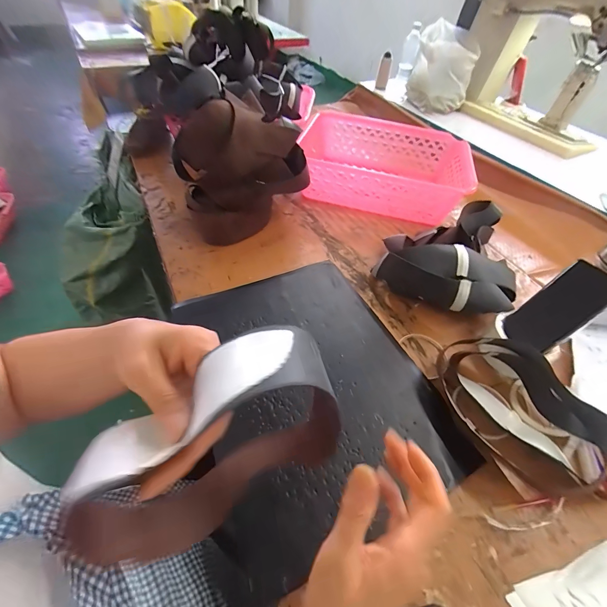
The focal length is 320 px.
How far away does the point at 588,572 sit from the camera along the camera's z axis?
349mm

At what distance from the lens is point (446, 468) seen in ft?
1.284

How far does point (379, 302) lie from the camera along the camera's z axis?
23.51 inches

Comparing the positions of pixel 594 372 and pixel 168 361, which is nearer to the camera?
pixel 168 361

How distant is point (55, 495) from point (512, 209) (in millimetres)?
1012

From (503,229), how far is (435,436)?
0.643m

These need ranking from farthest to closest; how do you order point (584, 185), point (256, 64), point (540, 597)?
point (256, 64), point (584, 185), point (540, 597)

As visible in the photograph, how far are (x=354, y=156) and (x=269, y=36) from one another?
0.437 m

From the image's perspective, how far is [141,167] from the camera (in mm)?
856

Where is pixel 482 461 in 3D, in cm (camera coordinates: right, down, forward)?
(23.6, 20.9, 41.8)

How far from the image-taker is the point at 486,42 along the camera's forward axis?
104.0 centimetres

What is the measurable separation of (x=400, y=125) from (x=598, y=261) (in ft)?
2.001

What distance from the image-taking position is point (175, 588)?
34.4 cm

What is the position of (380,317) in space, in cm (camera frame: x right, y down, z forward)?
(13.9, 2.4, 56.9)

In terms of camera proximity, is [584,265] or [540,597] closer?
[540,597]

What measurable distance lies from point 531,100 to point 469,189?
1.103m

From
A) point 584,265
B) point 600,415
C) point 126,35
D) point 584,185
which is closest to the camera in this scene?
point 600,415

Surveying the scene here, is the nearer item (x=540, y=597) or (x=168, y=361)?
(x=168, y=361)

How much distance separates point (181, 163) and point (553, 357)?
2.422 ft

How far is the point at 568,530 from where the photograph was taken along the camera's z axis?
37.7 cm

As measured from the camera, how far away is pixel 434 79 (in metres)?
1.078

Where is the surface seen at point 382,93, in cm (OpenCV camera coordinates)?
(30.9, -82.3, 123.7)

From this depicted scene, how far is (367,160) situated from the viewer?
0.942 metres
